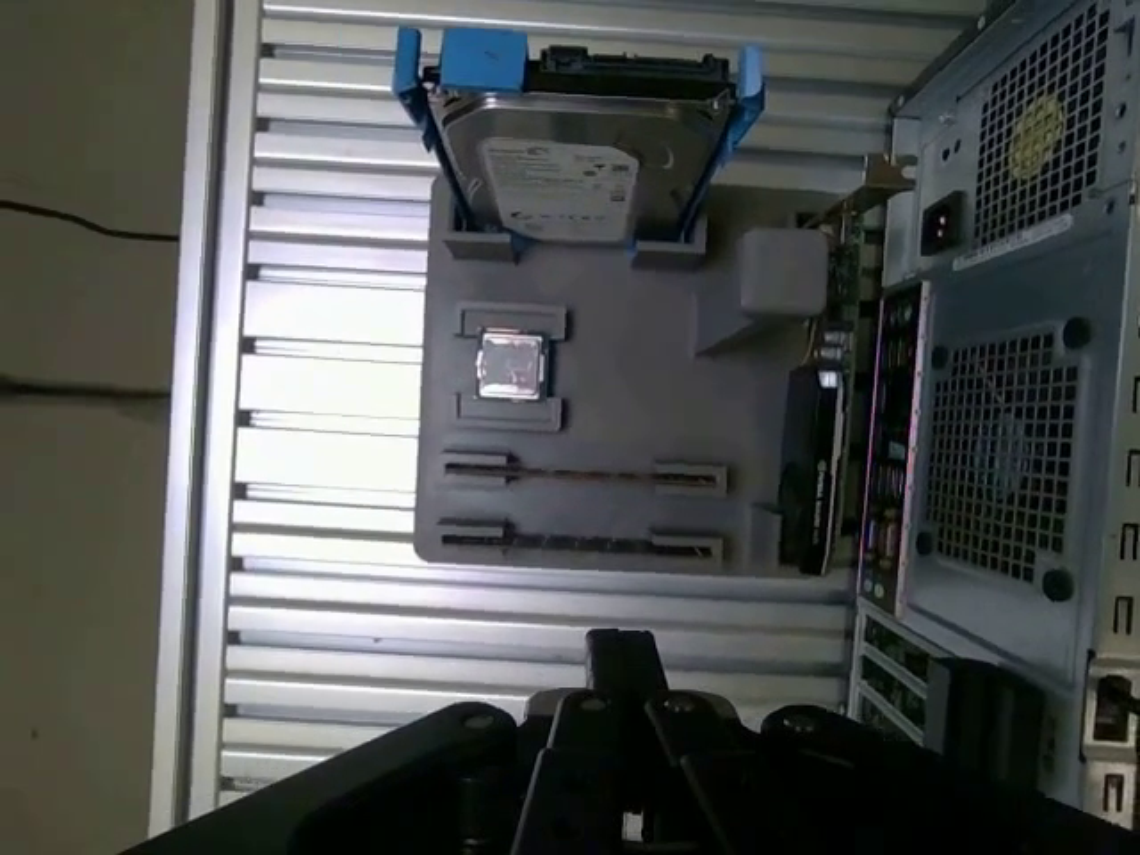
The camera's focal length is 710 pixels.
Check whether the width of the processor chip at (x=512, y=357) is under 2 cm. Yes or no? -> No
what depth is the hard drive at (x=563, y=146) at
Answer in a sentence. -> That's 25.4 cm.
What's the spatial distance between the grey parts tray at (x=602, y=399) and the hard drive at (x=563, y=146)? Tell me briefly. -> About 14.5 cm, straight-line.
